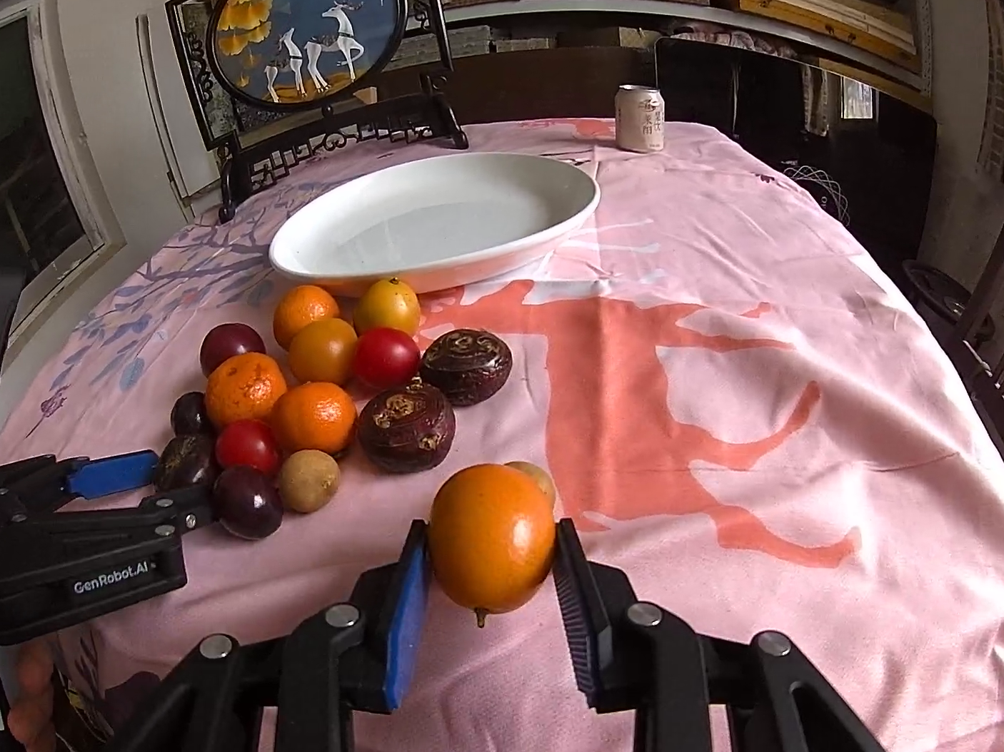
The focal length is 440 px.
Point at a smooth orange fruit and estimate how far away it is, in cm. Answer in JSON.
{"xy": [493, 538], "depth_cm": 10.1}
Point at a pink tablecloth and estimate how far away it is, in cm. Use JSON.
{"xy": [752, 399], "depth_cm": 17.4}
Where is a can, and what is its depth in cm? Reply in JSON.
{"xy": [639, 119], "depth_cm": 43.3}
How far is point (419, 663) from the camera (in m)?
0.115
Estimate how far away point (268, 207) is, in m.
0.500
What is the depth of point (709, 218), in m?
0.304
